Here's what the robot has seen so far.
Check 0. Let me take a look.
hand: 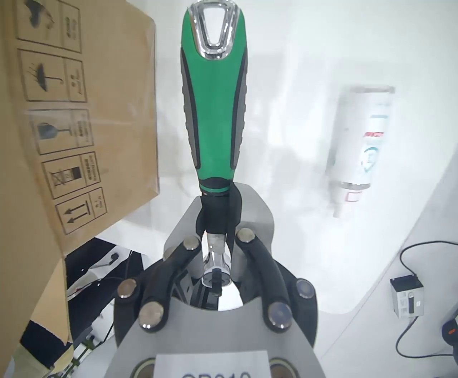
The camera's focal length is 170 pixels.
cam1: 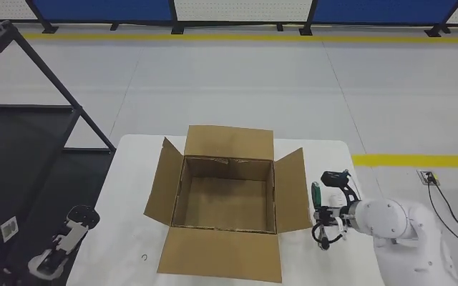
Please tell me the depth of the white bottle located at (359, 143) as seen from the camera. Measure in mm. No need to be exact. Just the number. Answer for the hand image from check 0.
166
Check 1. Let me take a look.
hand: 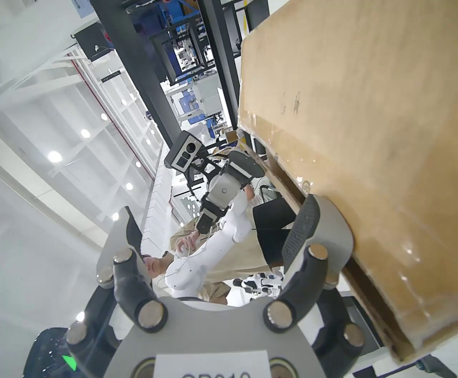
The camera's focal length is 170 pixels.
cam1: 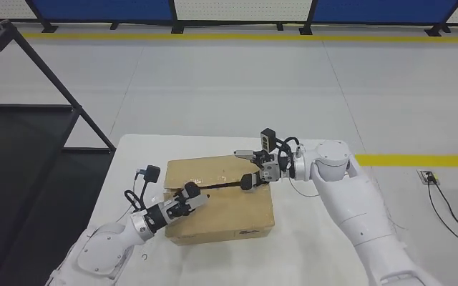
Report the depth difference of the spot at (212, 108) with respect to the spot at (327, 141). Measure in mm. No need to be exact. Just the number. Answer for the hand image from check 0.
-132
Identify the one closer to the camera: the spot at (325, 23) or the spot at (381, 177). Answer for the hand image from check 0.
spot at (325, 23)
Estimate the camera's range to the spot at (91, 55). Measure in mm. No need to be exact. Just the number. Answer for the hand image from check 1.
2516
